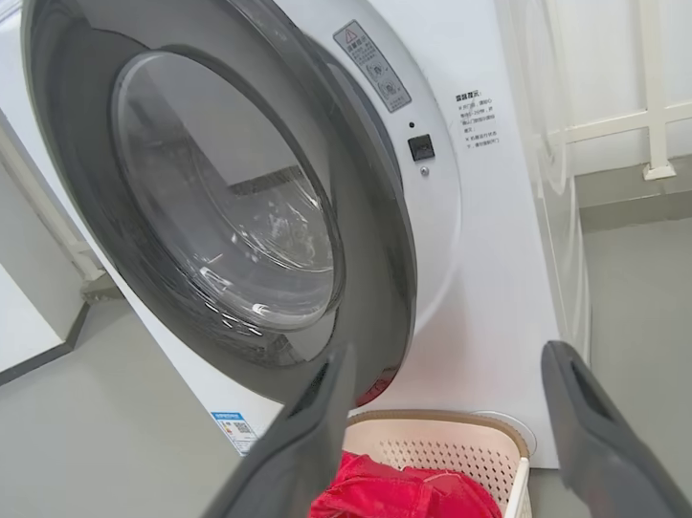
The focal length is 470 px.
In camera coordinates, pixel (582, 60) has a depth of 42.1in.
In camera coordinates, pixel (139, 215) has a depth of 24.0in.
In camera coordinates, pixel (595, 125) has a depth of 41.4in.
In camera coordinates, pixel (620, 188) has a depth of 42.0in.
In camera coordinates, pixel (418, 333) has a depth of 20.8in.
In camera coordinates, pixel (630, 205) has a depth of 40.1in.
